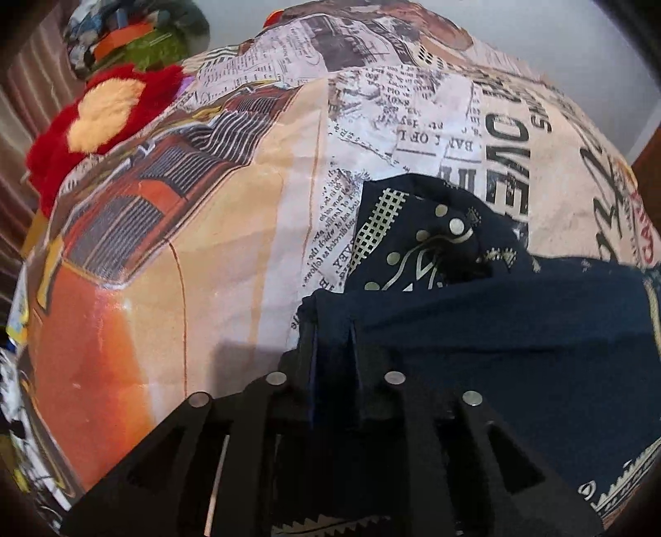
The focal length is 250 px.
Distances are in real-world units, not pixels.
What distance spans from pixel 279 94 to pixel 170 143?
0.335ft

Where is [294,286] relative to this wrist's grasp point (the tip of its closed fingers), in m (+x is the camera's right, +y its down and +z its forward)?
(-0.020, -0.023, 0.013)

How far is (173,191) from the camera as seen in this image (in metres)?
0.119

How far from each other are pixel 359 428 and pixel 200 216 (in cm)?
12.4

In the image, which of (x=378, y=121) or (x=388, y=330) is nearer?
(x=388, y=330)

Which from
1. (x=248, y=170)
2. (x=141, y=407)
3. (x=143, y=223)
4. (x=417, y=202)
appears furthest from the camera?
(x=248, y=170)

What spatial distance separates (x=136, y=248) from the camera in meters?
0.100

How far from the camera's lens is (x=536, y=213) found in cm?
14.9

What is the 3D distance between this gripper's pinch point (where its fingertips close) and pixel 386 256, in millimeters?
52

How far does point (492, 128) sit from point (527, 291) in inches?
5.94

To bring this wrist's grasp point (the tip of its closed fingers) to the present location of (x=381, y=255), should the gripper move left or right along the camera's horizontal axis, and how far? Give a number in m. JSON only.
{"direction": "right", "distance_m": 0.029}

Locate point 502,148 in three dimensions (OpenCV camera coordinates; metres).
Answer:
(0.140, -0.096, 0.157)

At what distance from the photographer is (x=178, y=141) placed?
0.133m

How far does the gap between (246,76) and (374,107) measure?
160 millimetres

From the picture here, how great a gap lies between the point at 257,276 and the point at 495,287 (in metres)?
0.121

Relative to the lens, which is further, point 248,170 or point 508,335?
point 248,170

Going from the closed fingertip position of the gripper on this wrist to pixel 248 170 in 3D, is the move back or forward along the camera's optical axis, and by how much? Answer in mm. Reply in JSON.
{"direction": "forward", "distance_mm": 24}

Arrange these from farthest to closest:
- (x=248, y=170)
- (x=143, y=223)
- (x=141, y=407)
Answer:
(x=248, y=170)
(x=143, y=223)
(x=141, y=407)

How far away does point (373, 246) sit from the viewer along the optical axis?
146 millimetres

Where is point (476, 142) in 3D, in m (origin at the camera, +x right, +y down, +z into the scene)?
(0.118, -0.100, 0.164)

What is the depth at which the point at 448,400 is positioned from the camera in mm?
65

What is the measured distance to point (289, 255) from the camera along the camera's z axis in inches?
5.75

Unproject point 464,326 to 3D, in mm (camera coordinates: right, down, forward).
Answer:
(61, 27, 102)

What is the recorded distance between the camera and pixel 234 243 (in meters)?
0.131

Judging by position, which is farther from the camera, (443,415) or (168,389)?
(168,389)

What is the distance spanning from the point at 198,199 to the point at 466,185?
7.16 inches

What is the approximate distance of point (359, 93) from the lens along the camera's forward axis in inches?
7.22
